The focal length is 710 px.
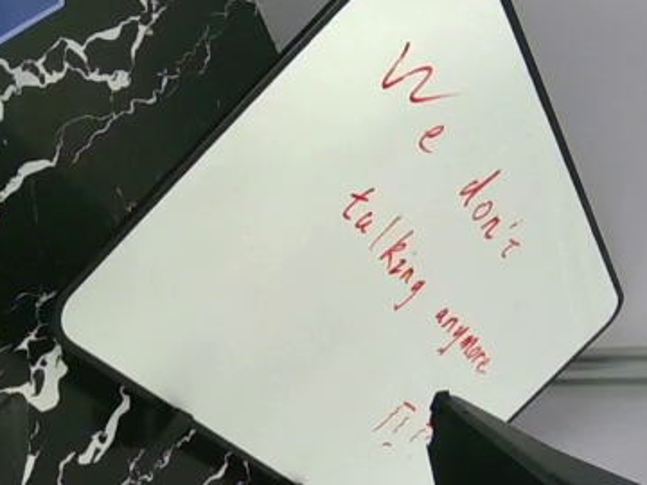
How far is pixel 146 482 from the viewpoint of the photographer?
0.41 m

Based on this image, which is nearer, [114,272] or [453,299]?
[114,272]

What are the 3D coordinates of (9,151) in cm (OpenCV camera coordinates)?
(-16.6, -4.9, 36.3)

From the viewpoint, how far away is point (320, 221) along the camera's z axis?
0.41m

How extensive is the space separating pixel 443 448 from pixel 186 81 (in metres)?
0.41

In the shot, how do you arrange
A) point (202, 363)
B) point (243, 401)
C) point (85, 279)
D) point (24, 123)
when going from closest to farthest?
point (85, 279) → point (24, 123) → point (202, 363) → point (243, 401)

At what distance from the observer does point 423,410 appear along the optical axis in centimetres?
55.0

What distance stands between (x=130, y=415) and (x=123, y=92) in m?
0.20

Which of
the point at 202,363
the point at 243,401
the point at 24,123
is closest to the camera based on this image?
the point at 24,123

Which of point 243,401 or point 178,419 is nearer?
point 178,419

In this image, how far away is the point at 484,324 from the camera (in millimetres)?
541

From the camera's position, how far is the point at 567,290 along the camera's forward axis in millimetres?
579

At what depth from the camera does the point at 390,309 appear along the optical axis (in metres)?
0.48

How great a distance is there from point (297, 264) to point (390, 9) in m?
0.14

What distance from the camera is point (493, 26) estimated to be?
41.5 cm

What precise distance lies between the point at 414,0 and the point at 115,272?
0.668 feet

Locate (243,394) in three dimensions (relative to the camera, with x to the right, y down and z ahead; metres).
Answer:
(-0.050, 0.095, 0.435)

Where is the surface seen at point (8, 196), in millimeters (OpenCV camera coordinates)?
(-166, -25, 357)

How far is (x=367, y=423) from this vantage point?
51.8 cm

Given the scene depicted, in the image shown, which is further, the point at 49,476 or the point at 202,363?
the point at 202,363

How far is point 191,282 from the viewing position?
1.233 feet

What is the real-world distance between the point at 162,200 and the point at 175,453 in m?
0.18

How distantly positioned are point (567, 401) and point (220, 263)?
0.42 metres
